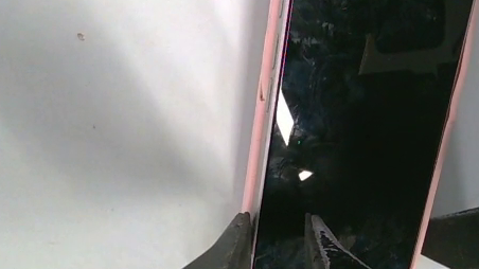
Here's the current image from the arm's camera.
[INFO] the phone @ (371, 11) left/right from fingers: right: 3.2 centimeters
[INFO] TCP to the phone along tool axis: 4.6 centimeters
